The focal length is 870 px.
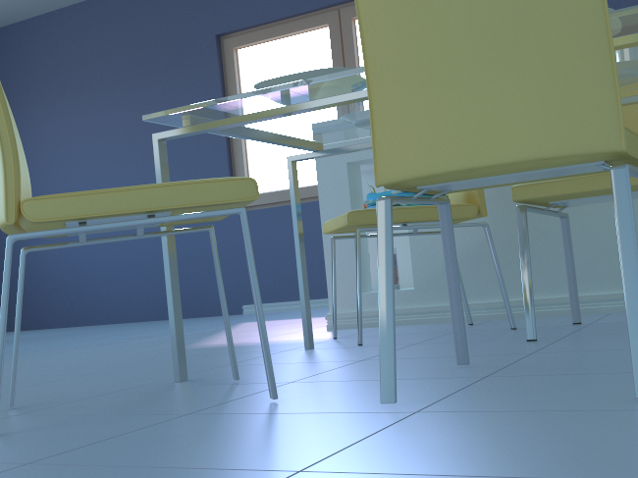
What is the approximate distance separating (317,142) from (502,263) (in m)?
0.93

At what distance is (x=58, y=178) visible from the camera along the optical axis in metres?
6.79

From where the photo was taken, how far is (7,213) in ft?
4.45

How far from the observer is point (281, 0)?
5901 millimetres

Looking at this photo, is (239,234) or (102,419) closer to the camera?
(102,419)

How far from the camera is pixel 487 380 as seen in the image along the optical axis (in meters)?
1.49

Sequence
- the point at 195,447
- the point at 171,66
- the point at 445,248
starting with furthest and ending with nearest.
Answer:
the point at 171,66
the point at 445,248
the point at 195,447

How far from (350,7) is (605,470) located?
5212 mm

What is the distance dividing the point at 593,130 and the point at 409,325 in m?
1.99

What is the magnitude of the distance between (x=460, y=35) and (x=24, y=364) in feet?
7.12

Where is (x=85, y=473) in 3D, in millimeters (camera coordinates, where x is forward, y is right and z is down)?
(981, -268, 270)

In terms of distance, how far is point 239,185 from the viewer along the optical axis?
1.45 metres

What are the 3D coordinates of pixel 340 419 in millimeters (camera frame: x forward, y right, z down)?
(1210, 29, 252)

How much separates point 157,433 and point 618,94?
79 cm

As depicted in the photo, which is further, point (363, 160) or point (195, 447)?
point (363, 160)

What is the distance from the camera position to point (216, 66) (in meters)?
6.13

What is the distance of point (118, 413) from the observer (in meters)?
1.47

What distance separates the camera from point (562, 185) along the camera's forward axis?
6.80 feet

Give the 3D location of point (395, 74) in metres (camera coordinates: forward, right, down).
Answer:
(1.32, 0.11, -0.25)

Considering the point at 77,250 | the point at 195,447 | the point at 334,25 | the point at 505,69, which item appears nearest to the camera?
the point at 195,447

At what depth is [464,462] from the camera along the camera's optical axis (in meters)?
0.88

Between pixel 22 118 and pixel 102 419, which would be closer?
pixel 102 419

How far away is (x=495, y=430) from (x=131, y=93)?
5815 mm
